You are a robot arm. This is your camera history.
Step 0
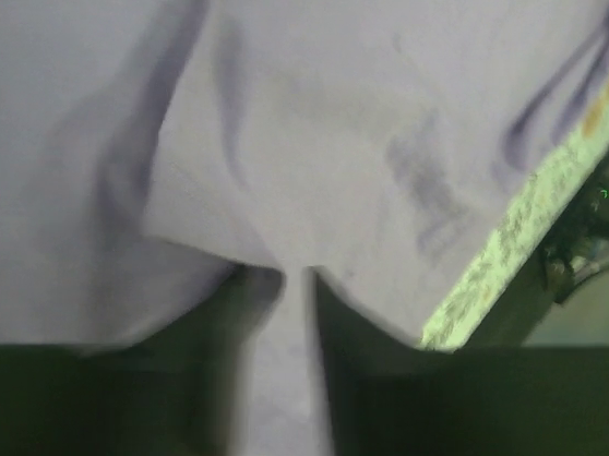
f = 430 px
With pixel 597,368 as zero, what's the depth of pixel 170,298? 139 mm.
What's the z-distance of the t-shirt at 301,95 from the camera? 183 mm.
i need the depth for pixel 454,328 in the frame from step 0 360 mm.
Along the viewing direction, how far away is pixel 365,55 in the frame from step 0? 198 mm.
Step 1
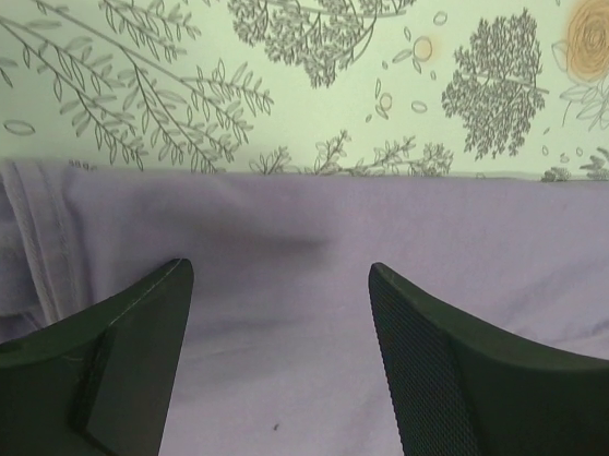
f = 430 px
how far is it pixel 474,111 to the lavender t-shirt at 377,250 74 mm.
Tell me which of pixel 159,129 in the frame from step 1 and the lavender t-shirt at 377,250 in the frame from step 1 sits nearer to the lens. Pixel 159,129 in the frame from step 1.
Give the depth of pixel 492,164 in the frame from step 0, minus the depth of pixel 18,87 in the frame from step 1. 191 mm.
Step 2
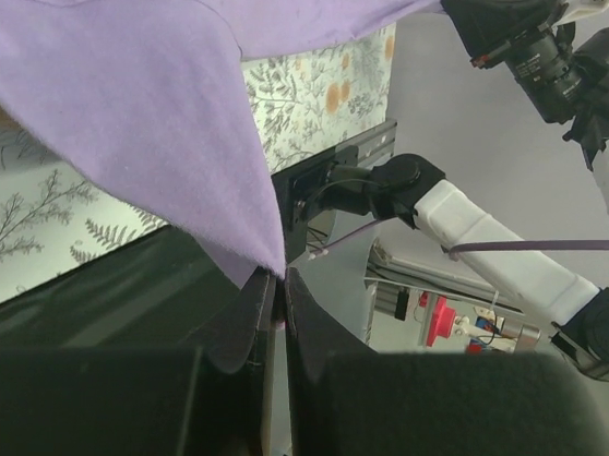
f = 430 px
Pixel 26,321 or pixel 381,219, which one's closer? Pixel 26,321.
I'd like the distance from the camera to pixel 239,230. 146 mm.
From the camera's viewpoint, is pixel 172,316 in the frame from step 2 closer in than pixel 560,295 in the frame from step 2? Yes.
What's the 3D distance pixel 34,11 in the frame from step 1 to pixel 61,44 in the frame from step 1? 11 mm.
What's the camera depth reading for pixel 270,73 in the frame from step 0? 169 mm.
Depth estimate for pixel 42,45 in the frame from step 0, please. 118 mm.
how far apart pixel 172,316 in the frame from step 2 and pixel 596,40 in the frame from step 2 546 mm.
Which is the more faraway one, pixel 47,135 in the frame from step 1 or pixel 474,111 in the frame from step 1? Pixel 474,111 in the frame from step 1.
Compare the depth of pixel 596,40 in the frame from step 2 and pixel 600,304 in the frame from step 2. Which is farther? Pixel 596,40 in the frame from step 2.
